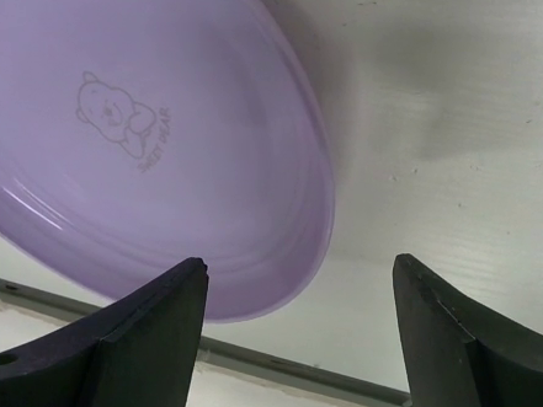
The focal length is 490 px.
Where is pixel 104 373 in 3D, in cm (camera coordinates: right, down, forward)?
(-2.7, 2.7, 8.1)

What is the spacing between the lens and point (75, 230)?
0.893ft

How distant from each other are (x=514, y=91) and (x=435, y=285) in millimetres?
67

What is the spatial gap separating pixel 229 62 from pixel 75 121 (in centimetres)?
8.7

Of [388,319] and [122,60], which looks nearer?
[122,60]

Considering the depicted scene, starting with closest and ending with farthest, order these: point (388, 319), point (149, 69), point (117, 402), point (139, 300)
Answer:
point (117, 402) → point (139, 300) → point (149, 69) → point (388, 319)

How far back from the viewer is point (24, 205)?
27.4 centimetres

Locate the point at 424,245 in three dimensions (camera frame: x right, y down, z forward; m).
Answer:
(0.061, 0.017, 0.189)

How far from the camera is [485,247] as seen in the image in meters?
0.178

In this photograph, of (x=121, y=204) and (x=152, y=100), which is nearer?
(x=152, y=100)

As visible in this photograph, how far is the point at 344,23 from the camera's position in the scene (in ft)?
0.468

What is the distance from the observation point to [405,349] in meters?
0.128

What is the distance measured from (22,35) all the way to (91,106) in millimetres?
35

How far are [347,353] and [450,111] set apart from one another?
0.526 ft

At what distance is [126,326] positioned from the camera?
0.093 m

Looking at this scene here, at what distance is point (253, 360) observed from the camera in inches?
12.18

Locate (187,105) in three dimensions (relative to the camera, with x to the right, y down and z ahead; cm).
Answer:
(-3.1, -3.7, 18.7)

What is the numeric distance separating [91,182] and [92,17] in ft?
0.291

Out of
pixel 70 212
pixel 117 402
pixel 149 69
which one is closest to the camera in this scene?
pixel 117 402

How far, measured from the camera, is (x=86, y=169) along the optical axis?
0.777ft

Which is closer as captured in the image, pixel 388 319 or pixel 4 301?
pixel 388 319

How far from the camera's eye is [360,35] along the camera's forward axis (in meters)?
0.143

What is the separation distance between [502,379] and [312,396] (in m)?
0.262
